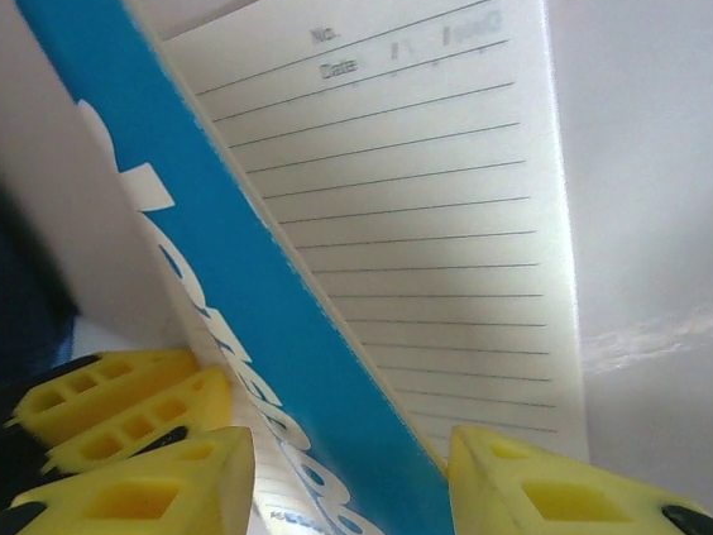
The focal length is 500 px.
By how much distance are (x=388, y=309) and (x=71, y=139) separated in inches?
5.14

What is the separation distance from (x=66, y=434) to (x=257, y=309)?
0.319 feet

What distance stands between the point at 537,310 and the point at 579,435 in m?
0.037

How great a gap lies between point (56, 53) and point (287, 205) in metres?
0.068

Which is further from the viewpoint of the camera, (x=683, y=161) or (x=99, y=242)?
(x=99, y=242)

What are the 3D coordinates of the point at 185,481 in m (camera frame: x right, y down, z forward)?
(-0.024, 0.030, 0.069)

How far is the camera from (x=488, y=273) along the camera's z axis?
0.395 ft

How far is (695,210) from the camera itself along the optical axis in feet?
0.311

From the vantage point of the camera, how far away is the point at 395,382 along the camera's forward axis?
150 mm

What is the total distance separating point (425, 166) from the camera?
117 mm

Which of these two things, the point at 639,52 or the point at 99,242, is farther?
the point at 99,242

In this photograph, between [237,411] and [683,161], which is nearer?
[683,161]

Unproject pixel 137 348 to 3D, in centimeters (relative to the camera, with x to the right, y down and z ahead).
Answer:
(-9.6, 3.6, 21.5)

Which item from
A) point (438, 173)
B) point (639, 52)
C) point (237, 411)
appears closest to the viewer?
point (639, 52)

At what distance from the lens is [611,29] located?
0.089m

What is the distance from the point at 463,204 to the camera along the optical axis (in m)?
0.116

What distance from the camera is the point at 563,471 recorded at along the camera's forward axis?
7.2 centimetres

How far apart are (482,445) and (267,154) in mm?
94

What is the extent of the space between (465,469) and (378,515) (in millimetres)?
35

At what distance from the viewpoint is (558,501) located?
0.237 ft

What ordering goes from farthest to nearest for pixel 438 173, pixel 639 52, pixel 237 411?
pixel 237 411, pixel 438 173, pixel 639 52

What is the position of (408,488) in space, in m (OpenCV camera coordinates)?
(0.010, 0.044, 0.098)

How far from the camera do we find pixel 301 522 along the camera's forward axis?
0.211 m
